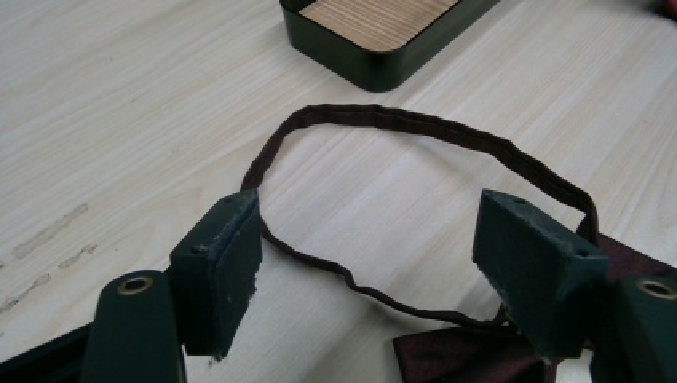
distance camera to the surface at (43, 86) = 23.8 cm
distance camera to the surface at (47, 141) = 21.2 cm
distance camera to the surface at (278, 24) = 26.2 cm
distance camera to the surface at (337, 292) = 15.7 cm
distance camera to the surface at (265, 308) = 15.5 cm
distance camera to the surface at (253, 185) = 18.4 cm
